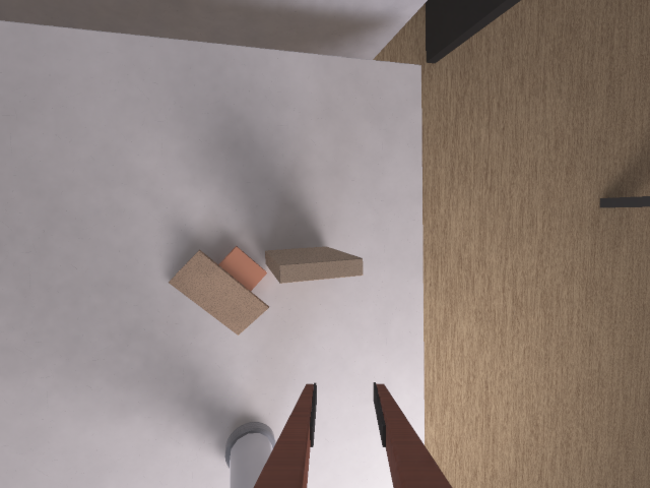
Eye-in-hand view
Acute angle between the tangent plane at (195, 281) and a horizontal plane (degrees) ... 23
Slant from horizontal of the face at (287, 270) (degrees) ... 0
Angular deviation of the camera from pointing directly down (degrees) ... 18
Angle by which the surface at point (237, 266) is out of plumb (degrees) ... 90
